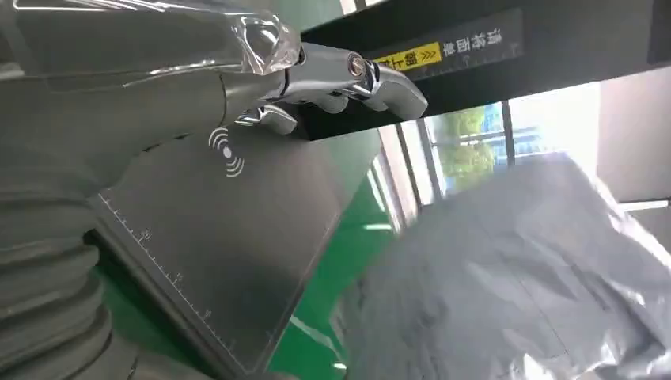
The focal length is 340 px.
The spot at pixel column 522, row 148 is how far from the camera? Reply in plain English. -> Seen from the camera, the spot at pixel column 522, row 148 lies at a depth of 143.0 cm.
how far away is the spot at pixel column 104, row 224 from the camera in this shot
Reply in plain English. -> Relative to the camera, the spot at pixel column 104, row 224 sits at a depth of 21.9 cm.
Estimate, in the real 3D scene, the distance from the spot at pixel column 522, row 148 to the spot at pixel column 104, row 224. Reply in plain English. -> As the crow flies, the spot at pixel column 522, row 148 to the spot at pixel column 104, row 224 is 153.7 cm.
